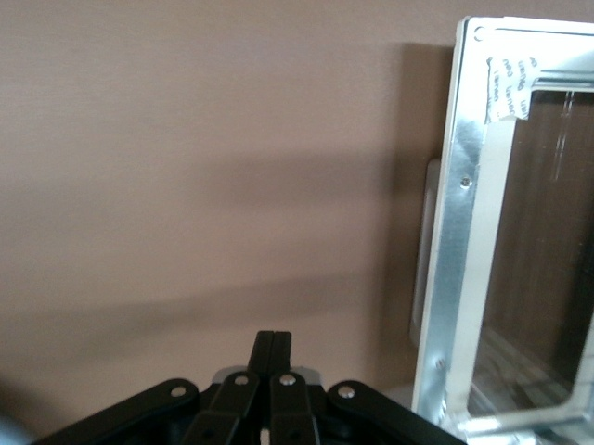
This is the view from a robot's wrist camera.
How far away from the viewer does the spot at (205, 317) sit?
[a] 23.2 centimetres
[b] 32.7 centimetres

a

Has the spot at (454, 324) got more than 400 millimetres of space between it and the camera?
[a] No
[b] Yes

a

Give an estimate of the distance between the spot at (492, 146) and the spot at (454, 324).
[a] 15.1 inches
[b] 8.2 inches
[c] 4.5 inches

c

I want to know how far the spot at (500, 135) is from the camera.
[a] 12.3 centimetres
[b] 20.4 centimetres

b

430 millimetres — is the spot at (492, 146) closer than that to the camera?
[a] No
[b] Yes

b

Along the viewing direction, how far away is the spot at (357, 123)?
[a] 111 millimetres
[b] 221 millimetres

b

